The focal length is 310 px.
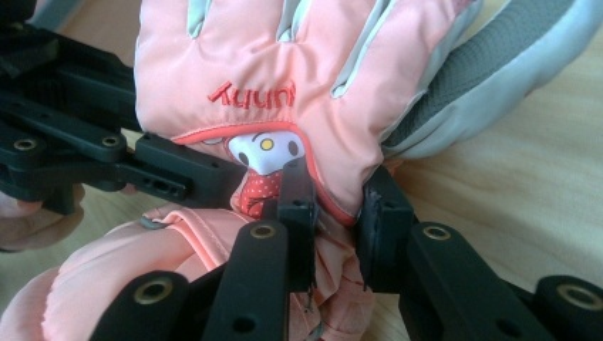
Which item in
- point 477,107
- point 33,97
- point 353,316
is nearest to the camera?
point 477,107

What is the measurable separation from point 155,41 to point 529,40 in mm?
98

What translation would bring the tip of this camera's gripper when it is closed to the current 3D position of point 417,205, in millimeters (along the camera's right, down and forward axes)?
(46, 10, 34)

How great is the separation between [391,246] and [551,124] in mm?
113

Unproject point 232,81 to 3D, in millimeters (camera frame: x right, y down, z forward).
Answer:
(-19, -25, 86)

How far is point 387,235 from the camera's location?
76mm

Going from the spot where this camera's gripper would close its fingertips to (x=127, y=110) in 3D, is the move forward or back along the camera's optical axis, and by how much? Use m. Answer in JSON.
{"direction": "forward", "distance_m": 0.029}

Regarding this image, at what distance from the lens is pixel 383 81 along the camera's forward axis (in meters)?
0.077

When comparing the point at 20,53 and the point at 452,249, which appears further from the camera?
the point at 20,53

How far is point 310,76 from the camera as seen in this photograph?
0.277 ft

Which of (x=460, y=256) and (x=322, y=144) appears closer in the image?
(x=460, y=256)

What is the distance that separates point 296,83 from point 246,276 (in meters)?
0.055

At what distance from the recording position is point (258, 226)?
69 mm

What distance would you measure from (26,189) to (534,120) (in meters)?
0.199

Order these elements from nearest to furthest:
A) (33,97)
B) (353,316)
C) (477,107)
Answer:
(477,107)
(353,316)
(33,97)

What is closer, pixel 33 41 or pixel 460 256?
pixel 460 256

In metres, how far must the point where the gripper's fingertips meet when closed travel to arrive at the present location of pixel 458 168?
0.073

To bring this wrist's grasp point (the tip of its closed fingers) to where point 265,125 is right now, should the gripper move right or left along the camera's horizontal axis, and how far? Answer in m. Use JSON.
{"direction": "left", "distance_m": 0.019}

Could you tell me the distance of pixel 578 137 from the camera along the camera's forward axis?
12.9 cm

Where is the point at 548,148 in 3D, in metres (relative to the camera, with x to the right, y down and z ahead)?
(0.106, -0.009, 0.132)

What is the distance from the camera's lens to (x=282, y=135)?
94 millimetres

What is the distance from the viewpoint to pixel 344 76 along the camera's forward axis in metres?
0.083

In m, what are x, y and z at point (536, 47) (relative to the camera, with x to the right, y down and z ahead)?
(0.056, -0.029, 0.072)

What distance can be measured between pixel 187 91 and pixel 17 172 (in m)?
0.055

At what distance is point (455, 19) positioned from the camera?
73 mm

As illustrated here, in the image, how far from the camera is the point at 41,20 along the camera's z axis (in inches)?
8.94

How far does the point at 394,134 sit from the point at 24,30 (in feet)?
0.537
